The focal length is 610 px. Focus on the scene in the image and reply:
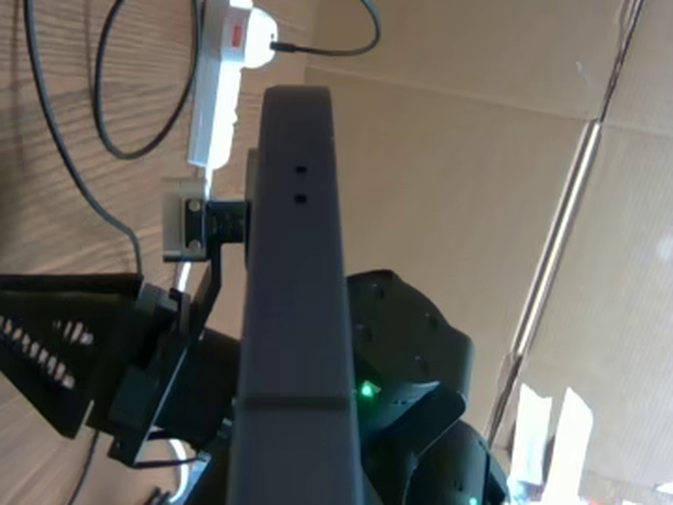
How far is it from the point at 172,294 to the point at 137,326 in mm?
29

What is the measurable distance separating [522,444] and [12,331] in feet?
3.142

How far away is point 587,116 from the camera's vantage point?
3.028 ft

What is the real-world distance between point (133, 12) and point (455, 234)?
67.1 cm

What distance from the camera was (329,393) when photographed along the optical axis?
2.88 inches

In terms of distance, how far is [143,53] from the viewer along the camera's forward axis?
45.2cm

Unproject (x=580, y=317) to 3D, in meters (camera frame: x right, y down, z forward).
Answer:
(0.375, 0.101, 0.992)

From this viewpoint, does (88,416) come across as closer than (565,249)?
Yes

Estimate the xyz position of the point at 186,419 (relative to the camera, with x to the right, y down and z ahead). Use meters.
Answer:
(-0.073, 0.081, 0.285)

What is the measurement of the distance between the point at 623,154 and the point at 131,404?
2.822ft

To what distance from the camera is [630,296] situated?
0.973 meters

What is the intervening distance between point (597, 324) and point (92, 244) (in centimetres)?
81.0

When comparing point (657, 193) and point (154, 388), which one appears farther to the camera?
point (657, 193)

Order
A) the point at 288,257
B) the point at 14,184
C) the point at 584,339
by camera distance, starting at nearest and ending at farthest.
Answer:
1. the point at 288,257
2. the point at 14,184
3. the point at 584,339

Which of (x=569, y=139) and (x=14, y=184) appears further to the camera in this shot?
(x=569, y=139)

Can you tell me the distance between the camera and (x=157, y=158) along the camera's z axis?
519mm

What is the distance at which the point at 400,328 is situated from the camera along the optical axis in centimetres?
27.6

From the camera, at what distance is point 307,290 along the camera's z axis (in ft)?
0.276

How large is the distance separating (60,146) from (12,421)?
0.629 feet

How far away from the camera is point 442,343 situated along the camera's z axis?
0.283 metres

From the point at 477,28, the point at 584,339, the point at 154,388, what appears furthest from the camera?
the point at 584,339

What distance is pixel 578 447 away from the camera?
3.417 feet

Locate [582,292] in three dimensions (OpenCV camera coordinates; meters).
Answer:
(0.373, 0.063, 0.982)
